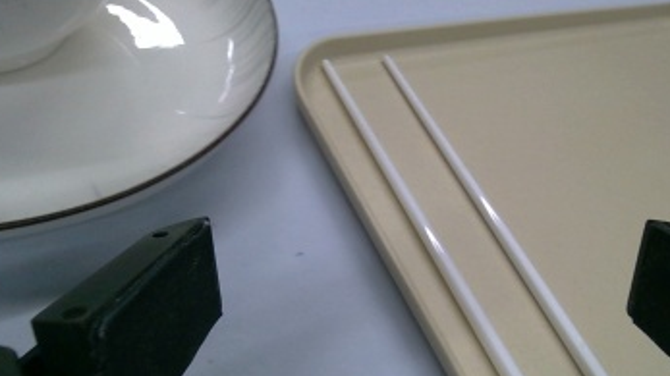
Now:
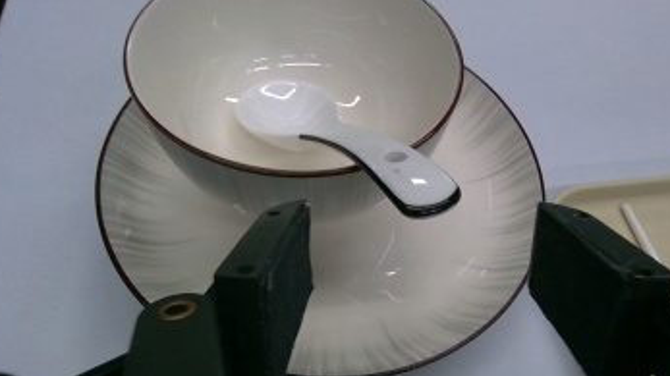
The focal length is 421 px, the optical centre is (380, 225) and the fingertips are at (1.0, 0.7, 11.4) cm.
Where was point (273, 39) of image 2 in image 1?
out of view
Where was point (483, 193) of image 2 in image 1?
[221, 50]
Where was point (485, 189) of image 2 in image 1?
[223, 46]
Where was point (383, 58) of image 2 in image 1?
out of view
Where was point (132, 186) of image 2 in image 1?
out of view
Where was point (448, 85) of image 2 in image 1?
out of view
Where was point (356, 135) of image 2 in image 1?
out of view
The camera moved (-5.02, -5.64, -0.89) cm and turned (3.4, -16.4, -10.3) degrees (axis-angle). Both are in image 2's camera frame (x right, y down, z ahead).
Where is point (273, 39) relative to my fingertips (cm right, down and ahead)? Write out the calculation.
In image 1: out of view, so can't triangulate
Estimated depth ≈ 18.0 cm
Right of the camera = (x - centre x) × depth / focal length = (273 - 380) × 18.0 / 421 = -4.6 cm
Down from the camera = (y - centre y) × depth / focal length = (39 - 225) × 18.0 / 421 = -8.0 cm
Offset = (right, down, depth) - fingertips = (-4.6, -8.0, 18.0) - (1.0, 0.7, 11.4) = (-5.6, -8.7, 6.6) cm
Would closing now pinch that exact spot? no
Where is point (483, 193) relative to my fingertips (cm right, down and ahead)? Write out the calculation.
In image 1: (221, 50)
Lens distortion: small
Without the rotation = (221, 50) rotated by (-3.4, 16.4, 10.3) degrees = (378, 74)
Disparity in y = 74 - 193 = -119 px
Pixels from centre = 74 - 225 = -151 px
Depth = (focal length × move down - pixels from centre × move ahead) / disparity = (421 × (-5.64) - (-151) × (-0.89)) / (-119) = (-2374.44 - 134.39) / (-119) = -2508.83 / (-119) = 21.1 cm
Right of the camera = (x - centre x) × depth / focal length = (483 - 380) × 21.1 / 421 = 5.2 cm
Down from the camera = (y - centre y) × depth / focal length = (193 - 225) × 21.1 / 421 = -1.6 cm
Offset = (right, down, depth) - fingertips = (5.2, -1.6, 21.1) - (1.0, 0.7, 11.4) = (4.2, -2.3, 9.7) cm
Would closing now pinch that exact spot? no
